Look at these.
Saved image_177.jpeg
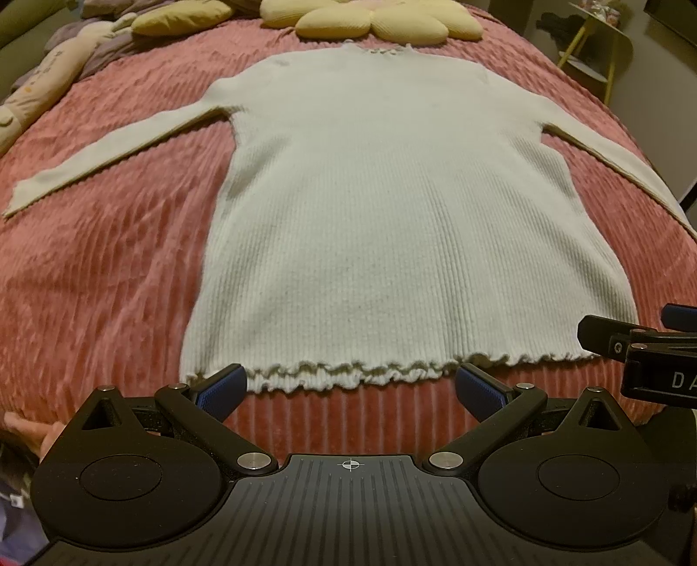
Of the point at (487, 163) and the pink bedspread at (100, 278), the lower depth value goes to the pink bedspread at (100, 278).
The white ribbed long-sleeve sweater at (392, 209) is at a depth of 266 mm.
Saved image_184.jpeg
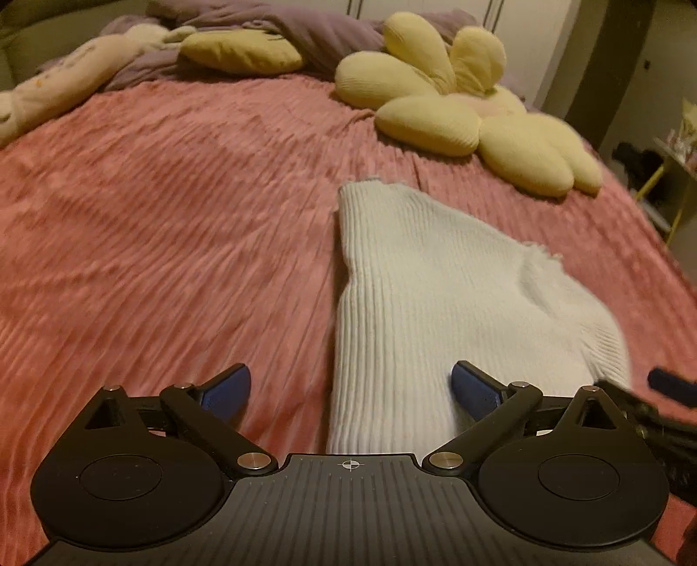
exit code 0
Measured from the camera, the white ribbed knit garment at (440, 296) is 182 mm away.
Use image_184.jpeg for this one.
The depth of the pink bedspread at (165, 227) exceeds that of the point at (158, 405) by 166 mm.
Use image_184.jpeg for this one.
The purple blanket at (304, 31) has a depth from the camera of 542 mm.
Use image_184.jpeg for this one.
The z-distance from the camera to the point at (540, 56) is 1370 mm.
